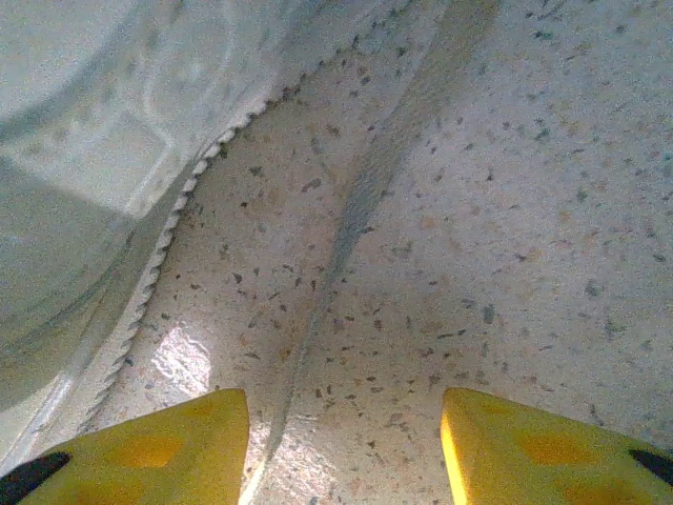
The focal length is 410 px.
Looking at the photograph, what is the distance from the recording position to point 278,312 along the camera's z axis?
0.104 meters

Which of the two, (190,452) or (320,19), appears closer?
(190,452)

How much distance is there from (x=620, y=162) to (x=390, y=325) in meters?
0.068

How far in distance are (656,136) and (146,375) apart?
140 mm

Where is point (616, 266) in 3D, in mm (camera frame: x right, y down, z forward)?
(69, 2, 102)

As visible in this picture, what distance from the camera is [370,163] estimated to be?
0.099 metres

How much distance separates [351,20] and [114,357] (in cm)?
10.2

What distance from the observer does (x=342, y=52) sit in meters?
0.096

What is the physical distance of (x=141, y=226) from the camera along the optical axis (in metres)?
0.101

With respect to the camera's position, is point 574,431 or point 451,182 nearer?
point 574,431

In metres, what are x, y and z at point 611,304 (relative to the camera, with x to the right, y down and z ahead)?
(0.069, 0.012, 0.103)

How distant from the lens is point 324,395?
0.107m

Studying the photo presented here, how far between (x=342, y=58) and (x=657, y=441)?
0.127 meters

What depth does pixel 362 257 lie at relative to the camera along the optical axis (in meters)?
0.102

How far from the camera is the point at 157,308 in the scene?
0.342 ft

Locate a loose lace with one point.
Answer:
[363,200]

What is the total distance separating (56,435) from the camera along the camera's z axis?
0.357ft
